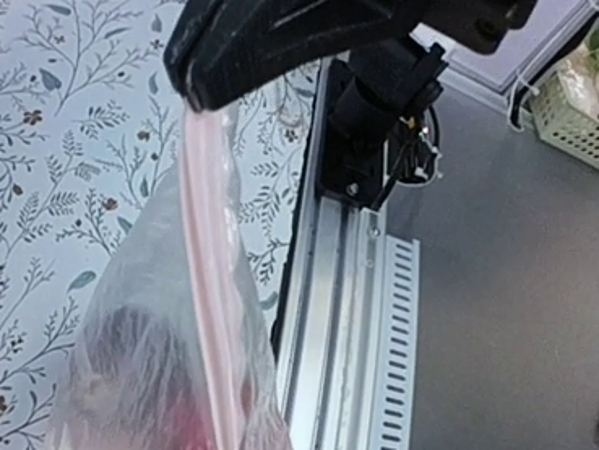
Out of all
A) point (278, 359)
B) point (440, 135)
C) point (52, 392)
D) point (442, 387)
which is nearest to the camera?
point (52, 392)

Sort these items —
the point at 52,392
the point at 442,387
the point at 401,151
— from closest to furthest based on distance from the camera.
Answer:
the point at 52,392 → the point at 442,387 → the point at 401,151

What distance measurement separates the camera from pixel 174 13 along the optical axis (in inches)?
23.20

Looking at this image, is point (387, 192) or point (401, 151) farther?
point (401, 151)

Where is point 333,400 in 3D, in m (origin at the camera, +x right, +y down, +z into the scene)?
(0.029, 0.140, 0.430)

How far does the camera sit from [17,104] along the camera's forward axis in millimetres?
453

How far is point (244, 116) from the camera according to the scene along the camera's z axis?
54.5cm

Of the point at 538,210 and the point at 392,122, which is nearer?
the point at 392,122

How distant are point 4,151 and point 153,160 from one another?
0.438 feet

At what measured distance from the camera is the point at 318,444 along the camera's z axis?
1.335ft

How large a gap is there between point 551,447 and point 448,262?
0.22 meters

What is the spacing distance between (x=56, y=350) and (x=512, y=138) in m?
0.62

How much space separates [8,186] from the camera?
0.41 meters

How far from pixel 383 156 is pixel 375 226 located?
0.09m

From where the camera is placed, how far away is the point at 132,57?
532 mm

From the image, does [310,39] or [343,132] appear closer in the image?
[310,39]

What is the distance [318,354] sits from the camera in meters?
0.45

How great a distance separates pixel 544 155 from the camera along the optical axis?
737 millimetres

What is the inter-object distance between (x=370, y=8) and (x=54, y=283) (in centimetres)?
33.8

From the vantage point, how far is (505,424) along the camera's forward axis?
1.593 feet

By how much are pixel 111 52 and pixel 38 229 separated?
21.8 centimetres

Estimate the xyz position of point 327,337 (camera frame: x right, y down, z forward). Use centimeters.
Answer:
(2.4, 9.3, 45.7)

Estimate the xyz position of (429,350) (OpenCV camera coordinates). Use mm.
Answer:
(121, 113, 493)
